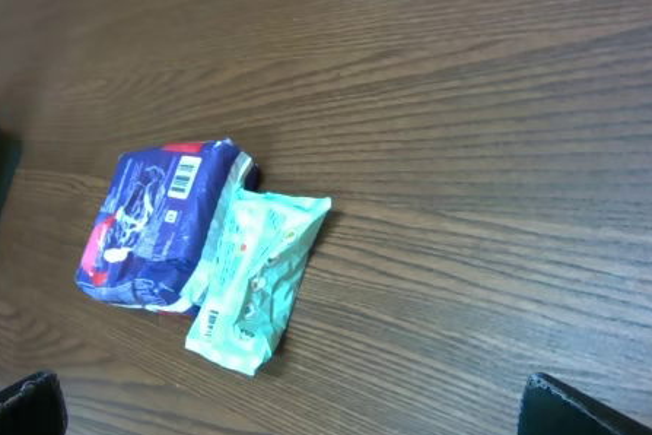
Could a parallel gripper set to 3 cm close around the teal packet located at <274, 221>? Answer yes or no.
No.
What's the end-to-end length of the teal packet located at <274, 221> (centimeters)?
12.0
